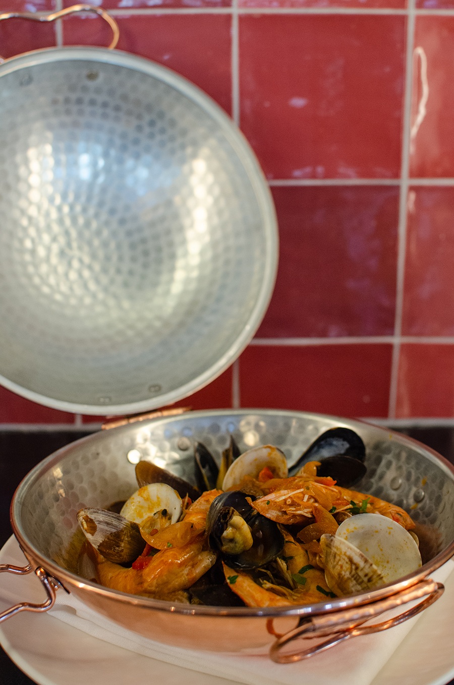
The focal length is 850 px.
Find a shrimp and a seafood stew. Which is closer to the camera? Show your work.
Shrimp: pixel (323, 494), depth ≈ 51.1 cm
Seafood stew: pixel (253, 530), depth ≈ 46.1 cm
Comparison: 46.1 < 51.1
Answer: seafood stew
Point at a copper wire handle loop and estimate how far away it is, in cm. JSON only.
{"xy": [354, 622], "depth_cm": 39.8}
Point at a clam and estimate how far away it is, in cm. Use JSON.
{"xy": [367, 554], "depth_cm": 45.5}
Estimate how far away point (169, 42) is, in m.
0.712
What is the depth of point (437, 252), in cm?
75.5
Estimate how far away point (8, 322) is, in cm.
67.8
